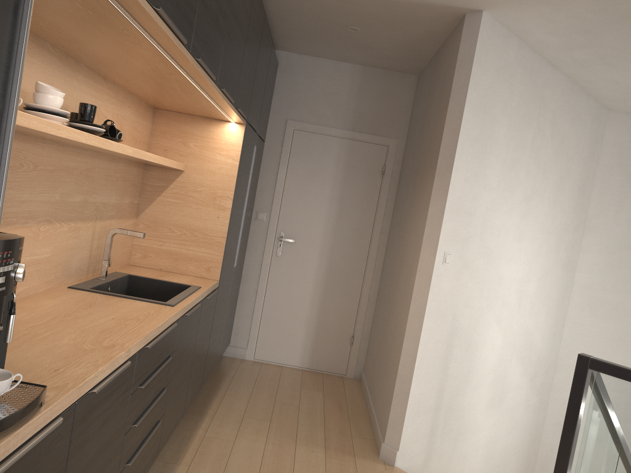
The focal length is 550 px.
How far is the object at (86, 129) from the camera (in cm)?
221.7
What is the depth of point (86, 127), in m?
2.206
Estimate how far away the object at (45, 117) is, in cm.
185.7
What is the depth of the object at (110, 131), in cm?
253.5
